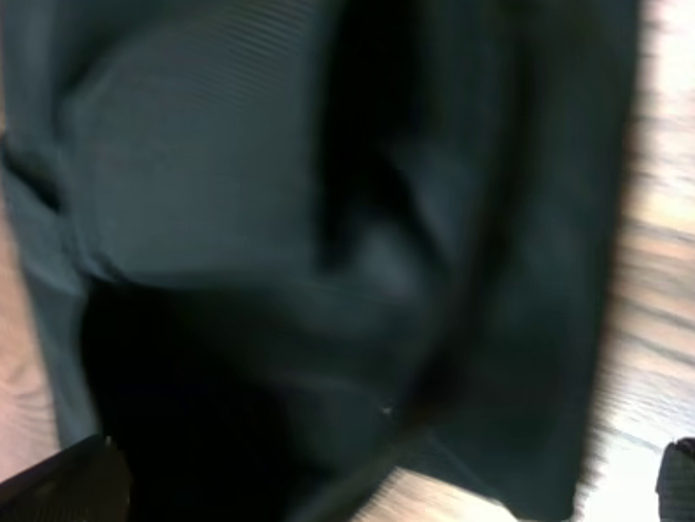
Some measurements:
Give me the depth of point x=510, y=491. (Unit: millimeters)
187 millimeters.
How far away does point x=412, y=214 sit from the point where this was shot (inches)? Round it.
7 inches.
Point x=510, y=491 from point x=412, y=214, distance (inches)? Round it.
4 inches.
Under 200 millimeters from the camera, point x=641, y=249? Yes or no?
Yes.
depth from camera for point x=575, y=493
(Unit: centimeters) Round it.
17 centimeters.
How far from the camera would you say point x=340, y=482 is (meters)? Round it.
0.22 meters.
